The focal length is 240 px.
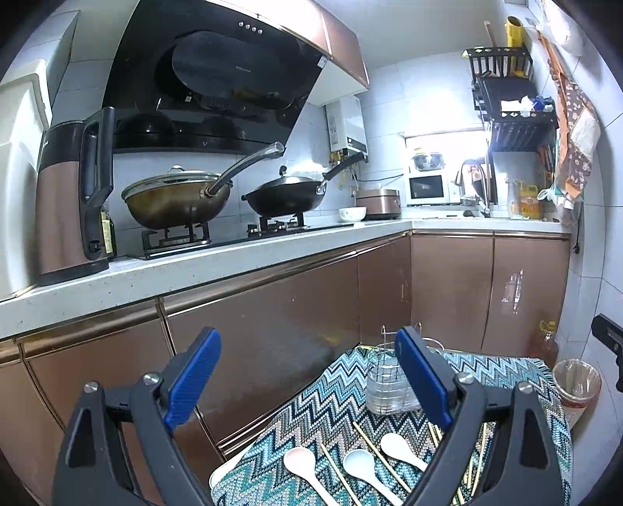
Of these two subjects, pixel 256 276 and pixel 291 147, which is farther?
pixel 291 147

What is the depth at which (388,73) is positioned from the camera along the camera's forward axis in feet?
4.815

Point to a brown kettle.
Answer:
(74, 199)

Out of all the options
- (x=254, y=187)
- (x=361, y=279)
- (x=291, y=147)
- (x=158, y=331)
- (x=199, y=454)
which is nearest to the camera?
(x=158, y=331)

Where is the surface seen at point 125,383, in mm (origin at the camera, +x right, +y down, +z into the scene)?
(-272, 181, 245)

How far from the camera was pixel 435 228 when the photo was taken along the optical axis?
3.543ft

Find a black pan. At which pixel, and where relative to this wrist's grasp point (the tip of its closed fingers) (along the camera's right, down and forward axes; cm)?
(286,197), offset (-7.4, -26.0, 67.5)

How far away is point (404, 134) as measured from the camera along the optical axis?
5.100ft

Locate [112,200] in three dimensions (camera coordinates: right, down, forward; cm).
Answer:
(-69.9, -22.0, 62.0)

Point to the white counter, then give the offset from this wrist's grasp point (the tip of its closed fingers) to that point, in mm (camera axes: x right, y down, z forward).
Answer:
[218, 265], offset (-146, -30, 240)

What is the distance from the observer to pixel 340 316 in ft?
2.200

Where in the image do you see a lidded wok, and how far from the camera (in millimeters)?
(175, 197), 484 millimeters

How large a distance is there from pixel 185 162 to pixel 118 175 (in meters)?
0.293

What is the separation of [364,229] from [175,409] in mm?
730

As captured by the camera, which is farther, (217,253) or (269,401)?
(269,401)

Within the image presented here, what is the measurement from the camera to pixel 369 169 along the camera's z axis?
1.783 m

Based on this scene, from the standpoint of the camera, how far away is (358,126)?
5.155ft

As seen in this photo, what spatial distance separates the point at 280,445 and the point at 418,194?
1.720 m

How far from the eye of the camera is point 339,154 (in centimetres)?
152.2

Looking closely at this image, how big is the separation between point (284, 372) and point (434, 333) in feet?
3.357

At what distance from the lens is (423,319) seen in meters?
1.204

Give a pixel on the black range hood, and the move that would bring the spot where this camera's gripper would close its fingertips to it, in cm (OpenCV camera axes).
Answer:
(218, 78), offset (-28.8, -62.7, 43.0)
